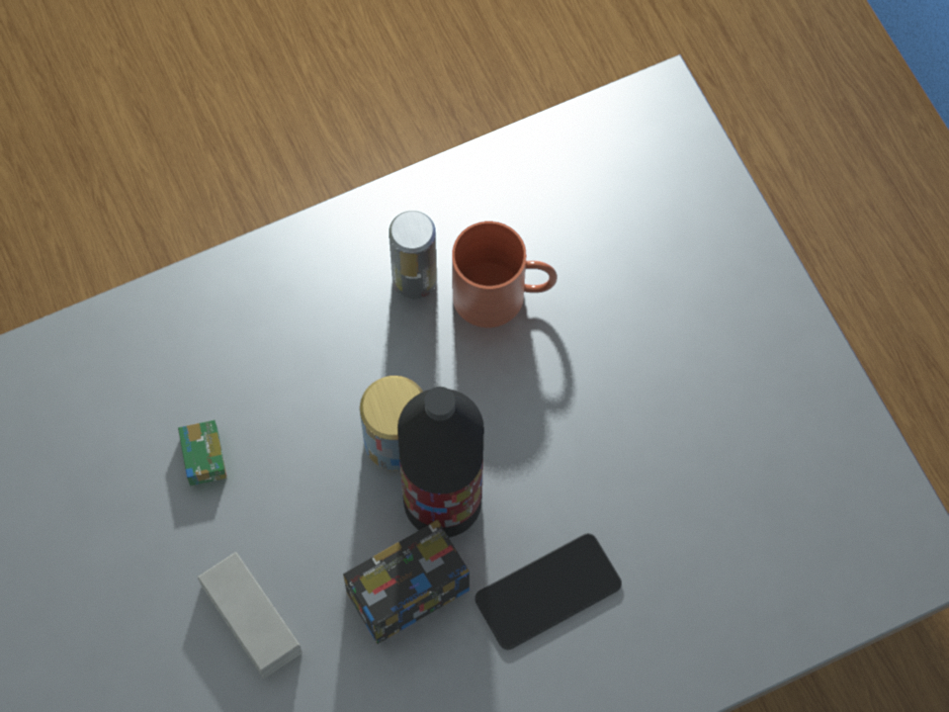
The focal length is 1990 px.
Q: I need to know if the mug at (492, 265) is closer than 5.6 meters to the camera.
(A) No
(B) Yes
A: (B) Yes
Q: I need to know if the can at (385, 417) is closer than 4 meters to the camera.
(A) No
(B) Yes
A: (B) Yes
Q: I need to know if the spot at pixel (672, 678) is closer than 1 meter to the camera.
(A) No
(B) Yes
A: (A) No
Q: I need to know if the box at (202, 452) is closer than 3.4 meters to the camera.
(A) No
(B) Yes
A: (B) Yes
